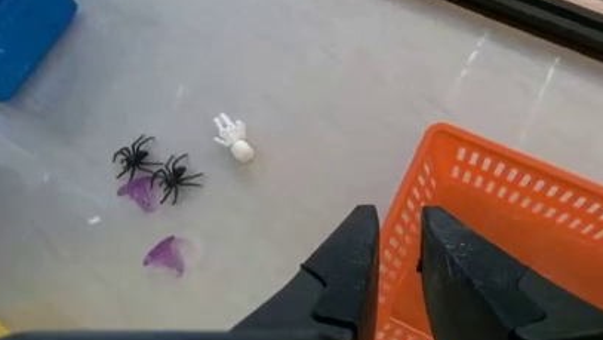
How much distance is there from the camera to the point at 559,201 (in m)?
0.235

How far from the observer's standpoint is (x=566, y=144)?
274mm

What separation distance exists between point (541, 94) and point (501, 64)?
0.032 meters

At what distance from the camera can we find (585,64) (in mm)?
285

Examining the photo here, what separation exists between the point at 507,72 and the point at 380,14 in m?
0.095

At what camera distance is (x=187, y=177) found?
322mm

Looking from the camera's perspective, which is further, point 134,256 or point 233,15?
point 233,15

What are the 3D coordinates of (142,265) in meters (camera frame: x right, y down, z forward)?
(-0.096, 0.058, 0.314)

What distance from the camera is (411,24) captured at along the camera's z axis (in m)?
0.319

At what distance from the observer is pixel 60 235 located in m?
0.333

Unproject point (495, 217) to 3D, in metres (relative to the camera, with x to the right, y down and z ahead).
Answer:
(0.112, 0.028, 0.268)

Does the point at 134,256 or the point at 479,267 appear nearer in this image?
the point at 479,267

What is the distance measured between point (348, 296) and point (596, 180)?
260 millimetres

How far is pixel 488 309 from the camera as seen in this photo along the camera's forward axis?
0.213 feet

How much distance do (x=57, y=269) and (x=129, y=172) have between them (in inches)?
2.89

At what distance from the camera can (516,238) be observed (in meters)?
0.263

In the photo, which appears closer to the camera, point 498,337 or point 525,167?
point 498,337

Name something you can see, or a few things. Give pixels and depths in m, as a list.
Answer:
- orange basket (559, 251): 0.256 m
